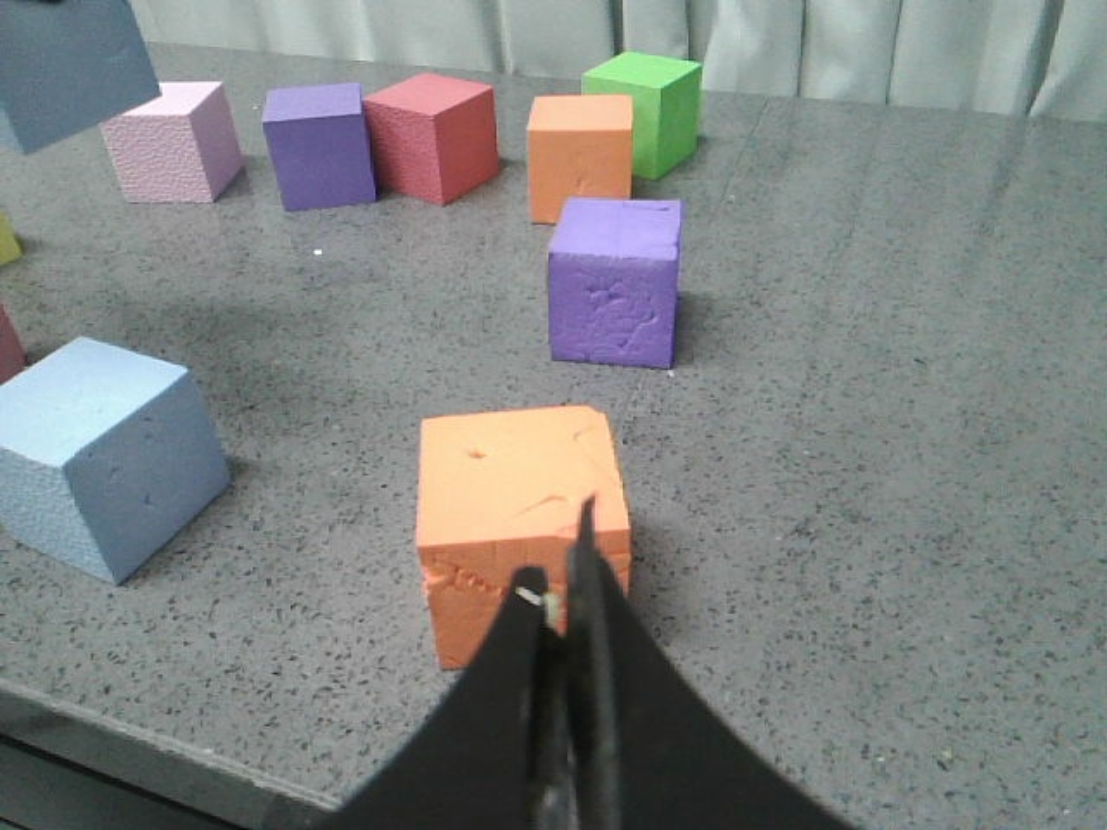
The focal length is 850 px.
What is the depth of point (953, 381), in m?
0.396
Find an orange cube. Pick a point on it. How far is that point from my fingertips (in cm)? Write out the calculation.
Where the fingertips would meet: pixel (570, 628), depth ≈ 11.7 cm
Orange cube: pixel (509, 476), depth ≈ 26.8 cm
Forward = object depth − fingertip depth = 26.8 − 11.7 = 15.1 cm
Right of the fingertips ≈ -1.5 cm
Down from the fingertips ≈ -0.6 cm
Distance = √(forward² + right² + down²) = √(15.1² + (-1.5)² + (-0.6)²) = 15.2 cm
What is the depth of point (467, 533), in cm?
24.9
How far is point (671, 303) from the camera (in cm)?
38.7
